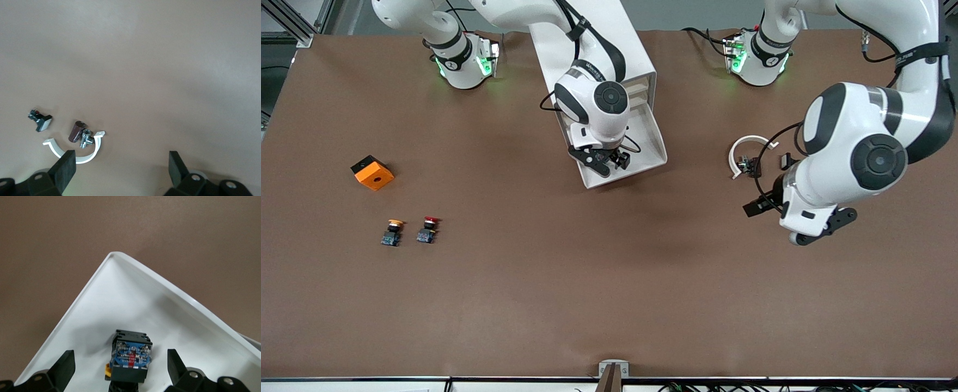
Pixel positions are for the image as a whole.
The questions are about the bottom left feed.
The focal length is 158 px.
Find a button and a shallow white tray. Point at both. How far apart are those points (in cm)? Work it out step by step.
Button: pixel (120, 361), depth: about 13.8 cm
Shallow white tray: pixel (122, 298), depth: about 15.7 cm
Offset across the image: about 5.5 cm
Depth offset = 15.7 - 13.8 = 1.9 cm
Straight-line distance = sqrt(offset across the image^2 + depth offset^2) = sqrt(5.5^2 + 1.9^2) = 5.8 cm
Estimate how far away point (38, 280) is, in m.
0.22
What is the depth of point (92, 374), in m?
0.17
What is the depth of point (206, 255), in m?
0.25
